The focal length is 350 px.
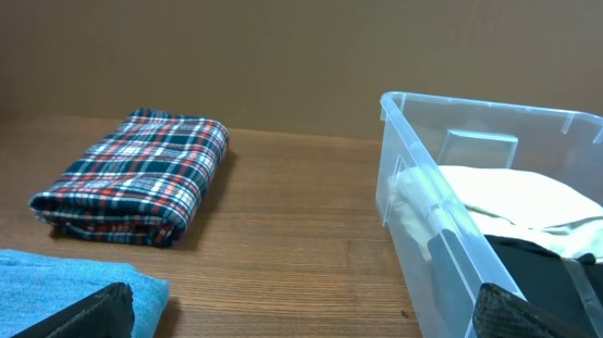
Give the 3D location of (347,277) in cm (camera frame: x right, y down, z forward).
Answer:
(4.4, 10.3, 33.1)

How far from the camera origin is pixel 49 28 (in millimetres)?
533

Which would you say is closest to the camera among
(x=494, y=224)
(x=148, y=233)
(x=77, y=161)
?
(x=494, y=224)

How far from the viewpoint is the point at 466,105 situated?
0.420 meters

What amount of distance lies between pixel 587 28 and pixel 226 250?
61.8cm

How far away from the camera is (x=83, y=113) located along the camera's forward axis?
0.597m

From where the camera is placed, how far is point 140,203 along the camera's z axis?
12.57 inches

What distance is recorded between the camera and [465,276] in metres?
0.194

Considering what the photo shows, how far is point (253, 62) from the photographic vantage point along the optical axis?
55.7 cm

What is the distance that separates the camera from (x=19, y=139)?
50.8 centimetres

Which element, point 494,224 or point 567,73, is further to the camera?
point 567,73

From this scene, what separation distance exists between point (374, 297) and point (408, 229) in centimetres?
6.8

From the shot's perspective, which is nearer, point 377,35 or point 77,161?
point 77,161

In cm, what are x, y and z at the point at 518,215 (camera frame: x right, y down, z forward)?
(18.0, 3.9, 28.7)

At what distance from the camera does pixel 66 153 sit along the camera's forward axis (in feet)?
1.587

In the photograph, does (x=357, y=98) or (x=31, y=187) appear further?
(x=357, y=98)

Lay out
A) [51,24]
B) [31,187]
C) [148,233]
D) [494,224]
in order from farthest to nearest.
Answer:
[51,24]
[31,187]
[148,233]
[494,224]

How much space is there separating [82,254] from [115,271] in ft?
0.315

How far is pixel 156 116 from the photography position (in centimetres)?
48.1

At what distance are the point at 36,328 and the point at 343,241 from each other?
12.82 inches

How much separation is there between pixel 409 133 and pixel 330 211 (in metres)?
0.152

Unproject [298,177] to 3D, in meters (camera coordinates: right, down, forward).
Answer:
(-0.004, 0.012, 0.484)

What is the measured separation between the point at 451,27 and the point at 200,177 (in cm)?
42.8
